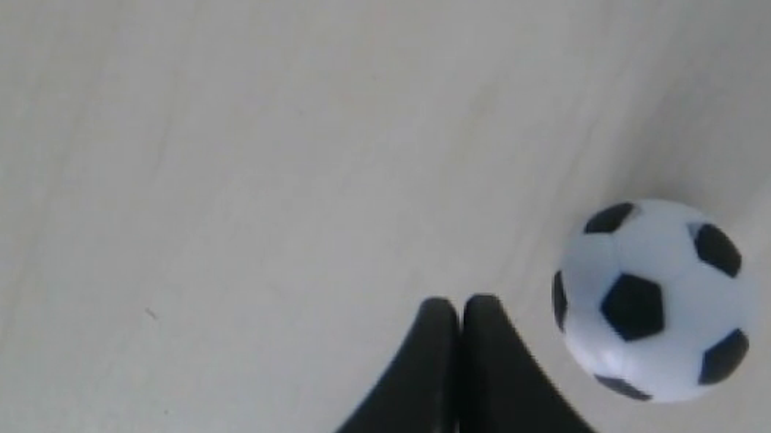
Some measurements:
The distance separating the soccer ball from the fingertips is 3.3 cm.
